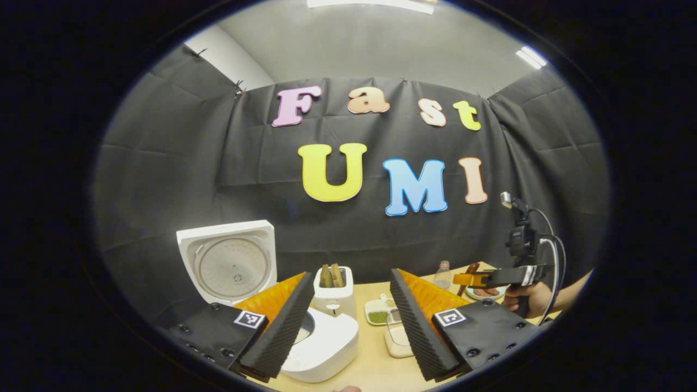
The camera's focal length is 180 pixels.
<question>How far off is point (255,210) from point (309,262)? Give it in mm.</question>
<answer>418</answer>
<question>How much depth separates point (244,243) from point (365,267)? Give it in mm.</question>
<answer>491</answer>
<question>In three-dimensional space, how far apart are point (244,243) and point (316,250)? Give it in mm.</question>
<answer>525</answer>
<question>depth of point (309,262)
Give it in mm.</question>
<answer>827</answer>
